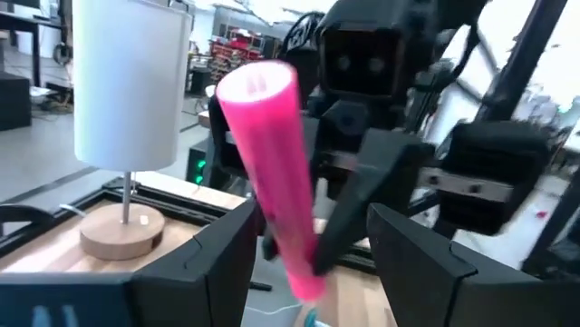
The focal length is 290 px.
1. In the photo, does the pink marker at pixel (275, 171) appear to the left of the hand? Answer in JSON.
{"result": true}
